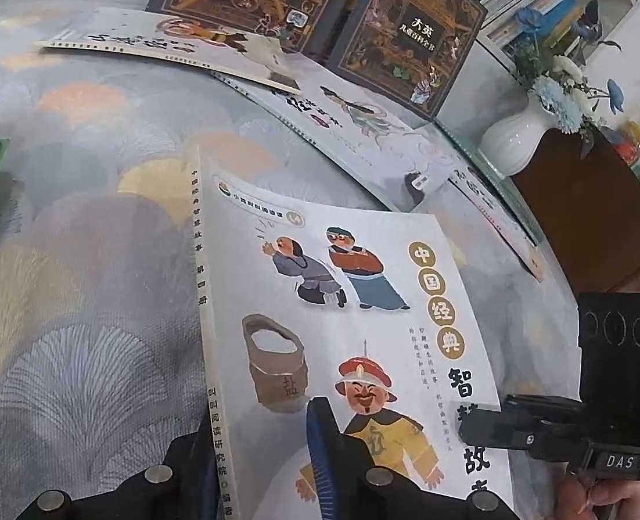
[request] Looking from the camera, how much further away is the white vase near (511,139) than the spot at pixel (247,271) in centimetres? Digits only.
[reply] 39.9
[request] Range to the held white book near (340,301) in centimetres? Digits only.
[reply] 17.0
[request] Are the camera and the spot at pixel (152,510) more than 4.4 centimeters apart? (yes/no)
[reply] yes
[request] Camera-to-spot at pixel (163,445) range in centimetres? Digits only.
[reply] 9.4
